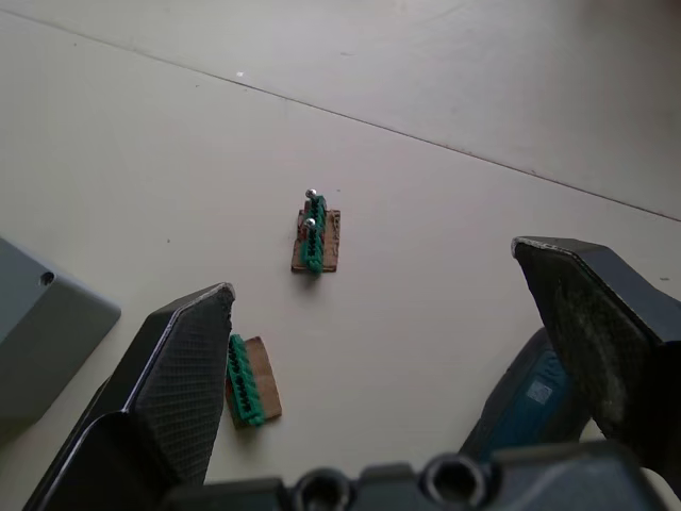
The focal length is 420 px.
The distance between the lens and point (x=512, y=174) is 26 centimeters.
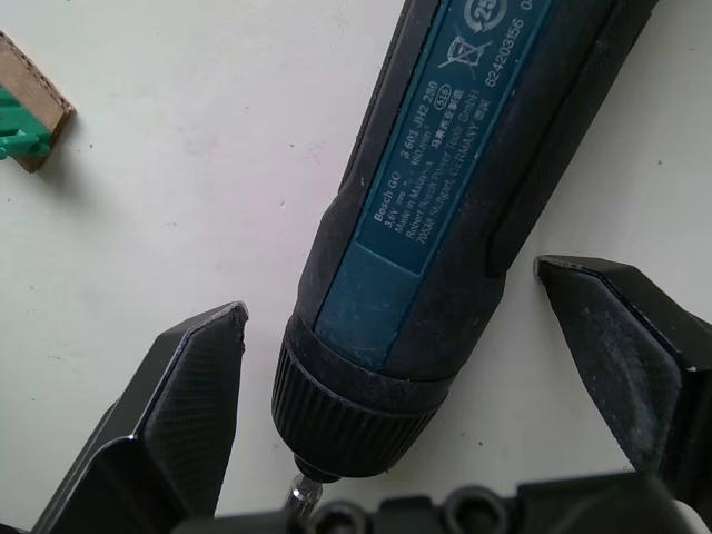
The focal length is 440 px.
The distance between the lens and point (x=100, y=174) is 12 centimeters.
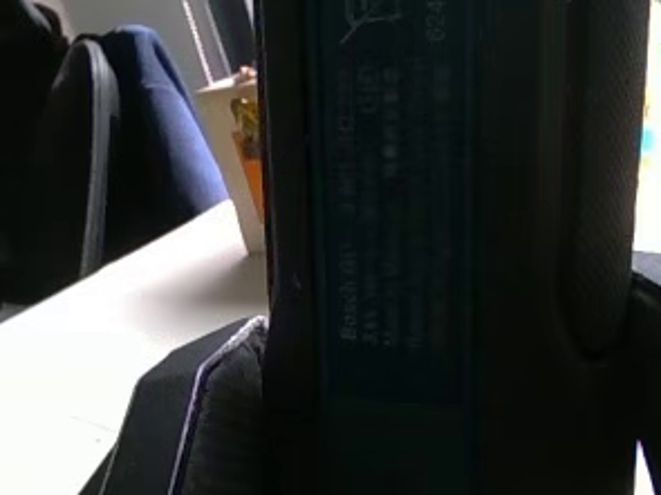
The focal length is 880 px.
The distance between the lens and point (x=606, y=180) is 7 centimeters.
